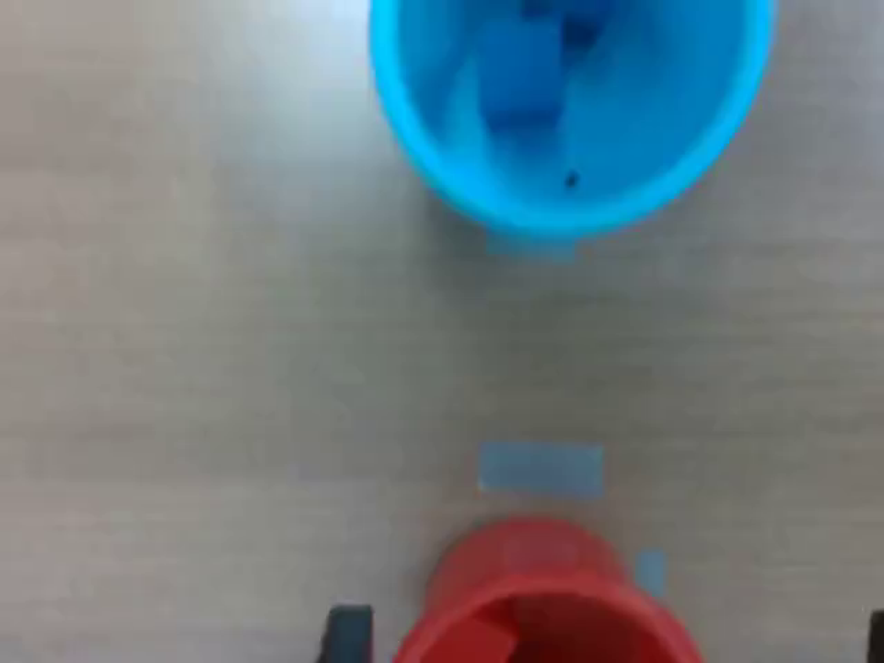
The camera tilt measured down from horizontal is 83°.
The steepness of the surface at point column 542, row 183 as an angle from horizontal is 3°.
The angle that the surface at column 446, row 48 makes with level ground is 69°.
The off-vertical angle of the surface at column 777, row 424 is 90°.
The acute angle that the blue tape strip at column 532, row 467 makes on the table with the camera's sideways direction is 3°.
